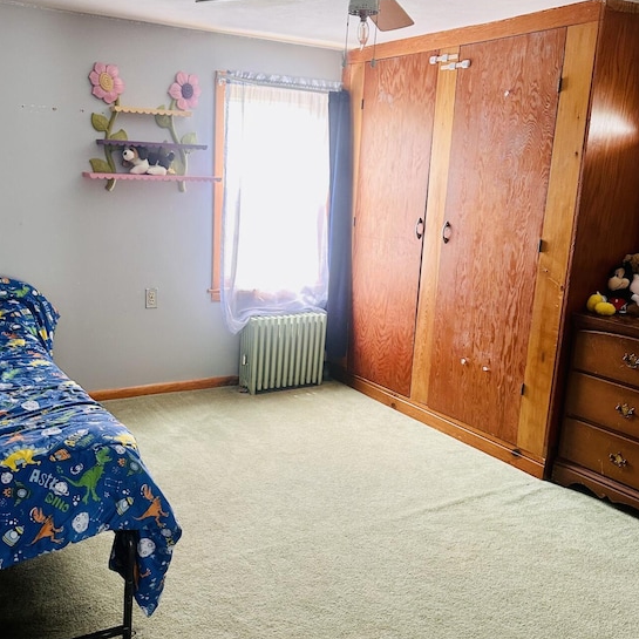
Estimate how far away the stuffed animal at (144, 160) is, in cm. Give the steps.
Endpoints: (121, 157), (173, 160)
True size ≈ 30.2 cm
Size in the image = √((173 − 121)² + (160 − 157)²) = 52 px
Focal length ≈ 710 px
Distance from the camera = focal length × true size / size in the image = 710 × 30.2 / 52 = 412.3 cm
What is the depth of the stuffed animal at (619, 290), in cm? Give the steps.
Endpoints: (622, 263), (618, 313)
True size ≈ 23.7 cm
Size in the image = √((622 − 618)² + (313 − 263)²) = 50 px
Distance from the camera = focal length × true size / size in the image = 710 × 23.7 / 50 = 336.5 cm
